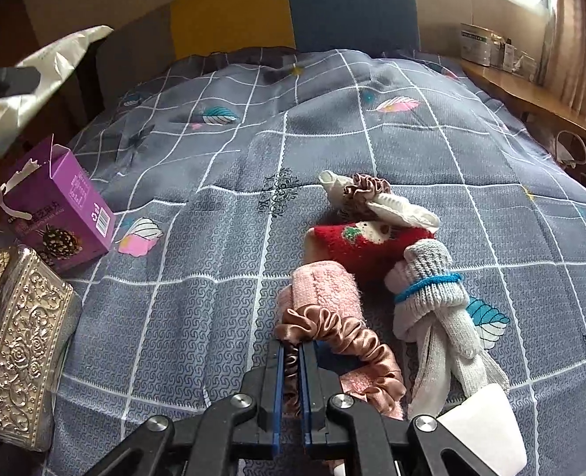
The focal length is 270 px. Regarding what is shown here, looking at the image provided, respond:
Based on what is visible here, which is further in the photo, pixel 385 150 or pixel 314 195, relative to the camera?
pixel 385 150

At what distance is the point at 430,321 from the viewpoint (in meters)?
0.138

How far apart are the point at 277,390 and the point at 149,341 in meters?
0.161

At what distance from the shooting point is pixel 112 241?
10.66 inches

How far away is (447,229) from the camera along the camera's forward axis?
0.731 feet

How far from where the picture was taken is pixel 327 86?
41.0 centimetres

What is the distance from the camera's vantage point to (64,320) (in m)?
0.178

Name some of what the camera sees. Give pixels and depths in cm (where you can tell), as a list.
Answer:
- brown scrunchie (365,188): 20.8 cm
- red knitted sock (369,241): 17.9 cm
- rolled pink towel (326,290): 15.7 cm
- grey checked bedspread (202,276): 21.6 cm
- grey knitted sock (431,286): 13.9 cm
- white block (488,426)

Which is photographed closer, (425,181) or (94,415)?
(94,415)

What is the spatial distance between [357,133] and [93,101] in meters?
1.147

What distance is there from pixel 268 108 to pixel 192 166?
217 mm

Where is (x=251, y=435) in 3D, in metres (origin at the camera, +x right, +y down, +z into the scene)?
(-0.011, 0.050, 0.055)

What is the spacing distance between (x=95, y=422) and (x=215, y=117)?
0.497m

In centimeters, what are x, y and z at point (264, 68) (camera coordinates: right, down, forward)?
(-7.1, -44.6, 60.1)

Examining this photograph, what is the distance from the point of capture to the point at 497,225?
0.718ft

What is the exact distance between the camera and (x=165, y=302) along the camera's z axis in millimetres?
208

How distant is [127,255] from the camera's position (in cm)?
23.8
